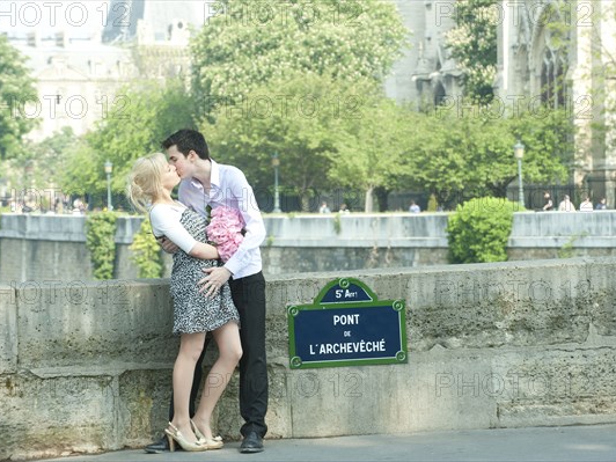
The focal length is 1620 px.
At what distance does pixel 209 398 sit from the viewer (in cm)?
778

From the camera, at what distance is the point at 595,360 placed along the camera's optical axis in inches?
333

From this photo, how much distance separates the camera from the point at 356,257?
137 feet

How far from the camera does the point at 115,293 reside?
26.4 ft

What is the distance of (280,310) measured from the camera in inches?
325

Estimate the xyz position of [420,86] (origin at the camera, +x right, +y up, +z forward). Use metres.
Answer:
(4.93, 6.32, 70.91)

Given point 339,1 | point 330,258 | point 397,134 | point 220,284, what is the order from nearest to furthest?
point 220,284 < point 330,258 < point 397,134 < point 339,1

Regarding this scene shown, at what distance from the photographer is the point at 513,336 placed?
27.7 ft

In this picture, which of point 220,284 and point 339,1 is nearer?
point 220,284

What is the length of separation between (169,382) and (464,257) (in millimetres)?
29980

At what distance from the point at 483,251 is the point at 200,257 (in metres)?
29.9

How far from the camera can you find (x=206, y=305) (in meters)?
7.61

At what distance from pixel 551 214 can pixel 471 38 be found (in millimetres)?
26003

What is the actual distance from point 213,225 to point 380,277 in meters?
1.02

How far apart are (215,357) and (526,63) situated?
47319mm

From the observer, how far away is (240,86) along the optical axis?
5892 cm

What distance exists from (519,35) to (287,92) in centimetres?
797

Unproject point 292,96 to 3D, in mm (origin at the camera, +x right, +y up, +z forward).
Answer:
(-517, 4441, 53691)

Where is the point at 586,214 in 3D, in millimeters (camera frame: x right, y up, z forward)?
(5954, 347, 34685)

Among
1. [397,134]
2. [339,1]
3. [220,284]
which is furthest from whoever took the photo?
[339,1]

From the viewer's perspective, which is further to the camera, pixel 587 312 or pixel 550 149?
pixel 550 149

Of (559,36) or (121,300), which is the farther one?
(559,36)

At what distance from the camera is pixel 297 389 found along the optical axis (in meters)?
8.24
